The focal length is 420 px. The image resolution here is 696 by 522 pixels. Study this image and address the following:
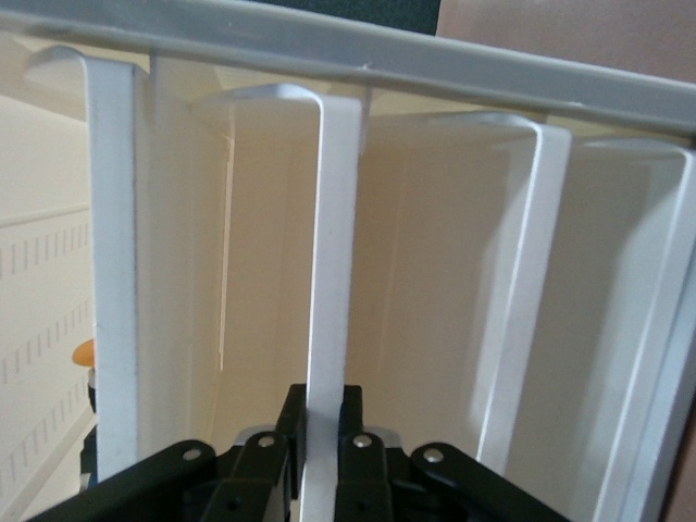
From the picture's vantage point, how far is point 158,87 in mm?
123

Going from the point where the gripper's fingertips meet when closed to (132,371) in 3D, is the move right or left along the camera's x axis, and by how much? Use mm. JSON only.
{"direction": "left", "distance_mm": 55}

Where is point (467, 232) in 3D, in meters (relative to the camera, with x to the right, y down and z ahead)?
(0.053, -0.015, 0.195)

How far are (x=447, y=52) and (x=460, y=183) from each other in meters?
0.086

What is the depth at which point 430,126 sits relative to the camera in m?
0.158

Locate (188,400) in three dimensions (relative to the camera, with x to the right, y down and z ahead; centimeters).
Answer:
(-7.5, 6.2, 19.3)

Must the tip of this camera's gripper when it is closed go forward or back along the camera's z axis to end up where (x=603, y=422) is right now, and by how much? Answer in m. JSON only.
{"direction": "forward", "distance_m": 0.026}

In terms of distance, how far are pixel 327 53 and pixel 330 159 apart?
0.028 m

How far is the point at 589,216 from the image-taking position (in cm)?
19.9

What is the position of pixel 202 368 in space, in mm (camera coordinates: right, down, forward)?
(-85, 58, 239)

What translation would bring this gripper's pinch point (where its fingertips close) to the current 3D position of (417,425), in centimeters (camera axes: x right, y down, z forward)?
(4.8, 2.9, 7.6)

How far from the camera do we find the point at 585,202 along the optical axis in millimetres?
199

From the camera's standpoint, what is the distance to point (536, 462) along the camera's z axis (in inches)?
9.26

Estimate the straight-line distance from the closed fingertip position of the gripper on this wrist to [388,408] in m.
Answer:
0.130

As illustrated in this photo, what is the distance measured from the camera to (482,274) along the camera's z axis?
0.582ft

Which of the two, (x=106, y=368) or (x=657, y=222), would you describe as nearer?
(x=106, y=368)

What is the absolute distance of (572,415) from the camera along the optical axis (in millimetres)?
209

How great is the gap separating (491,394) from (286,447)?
0.271 ft

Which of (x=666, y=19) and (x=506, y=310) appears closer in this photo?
(x=506, y=310)

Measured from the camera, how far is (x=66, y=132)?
23.4cm

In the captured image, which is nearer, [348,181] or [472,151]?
[348,181]

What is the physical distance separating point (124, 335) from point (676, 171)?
0.666ft

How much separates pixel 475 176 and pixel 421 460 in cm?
12.4

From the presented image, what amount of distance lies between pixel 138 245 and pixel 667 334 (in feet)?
0.649

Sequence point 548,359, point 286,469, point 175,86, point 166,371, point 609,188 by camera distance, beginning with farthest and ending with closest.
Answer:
point 548,359 → point 609,188 → point 166,371 → point 175,86 → point 286,469

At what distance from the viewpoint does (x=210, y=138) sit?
0.219 meters

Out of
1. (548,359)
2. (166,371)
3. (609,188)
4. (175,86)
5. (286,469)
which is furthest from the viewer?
(548,359)
